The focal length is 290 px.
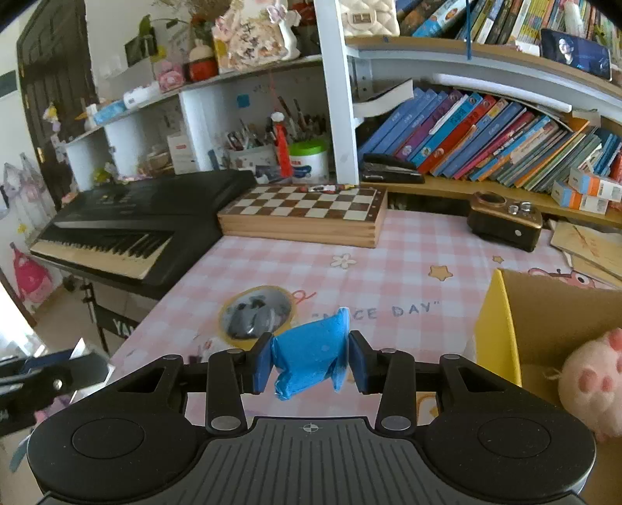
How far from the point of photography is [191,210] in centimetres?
54.6

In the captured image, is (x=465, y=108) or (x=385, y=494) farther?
(x=465, y=108)

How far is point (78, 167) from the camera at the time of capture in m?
0.91

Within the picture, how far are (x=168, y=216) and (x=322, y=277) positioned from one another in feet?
1.24

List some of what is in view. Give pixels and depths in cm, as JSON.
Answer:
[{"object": "blue packet", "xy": [311, 356], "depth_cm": 12.0}, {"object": "box", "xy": [502, 330], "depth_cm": 15.9}]

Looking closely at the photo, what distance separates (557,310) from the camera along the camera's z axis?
0.600 feet

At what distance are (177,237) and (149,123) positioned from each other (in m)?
0.74

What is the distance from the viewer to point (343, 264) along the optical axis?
416 millimetres

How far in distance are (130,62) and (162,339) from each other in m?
1.11

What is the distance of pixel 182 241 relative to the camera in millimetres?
478

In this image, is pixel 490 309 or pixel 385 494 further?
pixel 490 309

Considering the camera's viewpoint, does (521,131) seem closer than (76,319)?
Yes

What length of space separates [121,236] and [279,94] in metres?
0.57

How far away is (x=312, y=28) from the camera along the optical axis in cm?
42.7

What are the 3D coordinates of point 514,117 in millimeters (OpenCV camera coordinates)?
(397, -297, 409)

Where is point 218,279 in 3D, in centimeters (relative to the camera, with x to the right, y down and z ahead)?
(-14.1, 1.6, 42.3)

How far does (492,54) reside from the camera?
32.2 cm

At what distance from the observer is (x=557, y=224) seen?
0.42m
